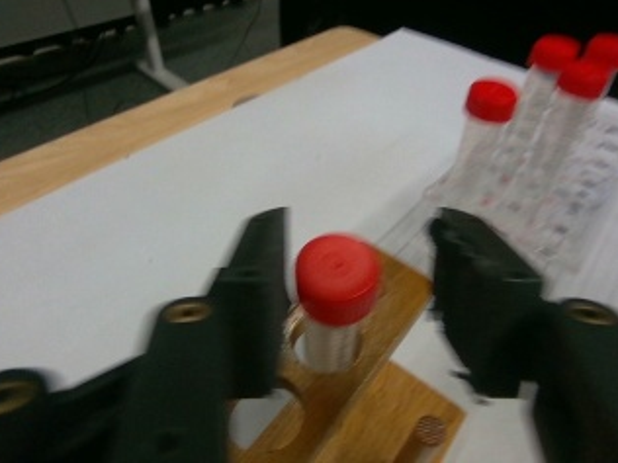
Prompt: Width of the red cap near x=339, y=262 please. In mm, please.
Response: 16 mm.

Prompt: Tell me the distance from the viewpoint to the red cap near x=339, y=262. In mm, please.
Response: 84 mm.

